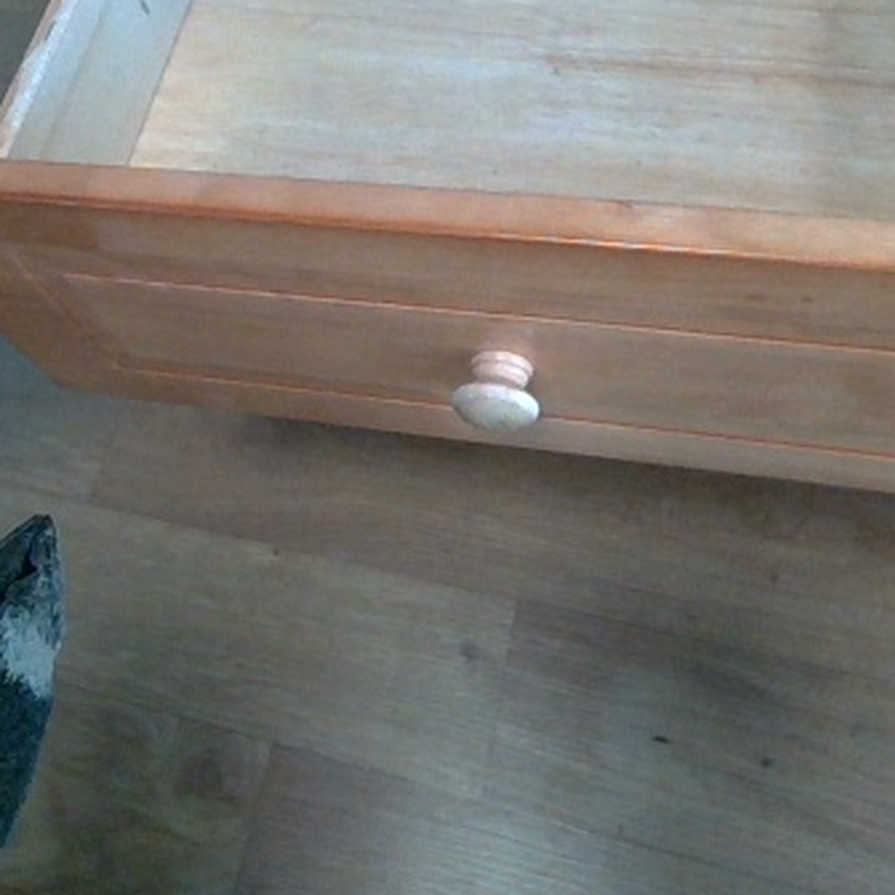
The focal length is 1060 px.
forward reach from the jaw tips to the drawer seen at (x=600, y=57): 0.325 meters.
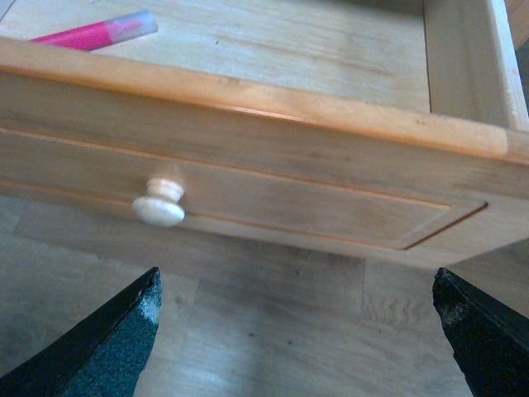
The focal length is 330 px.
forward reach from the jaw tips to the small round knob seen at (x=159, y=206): 0.056 meters.
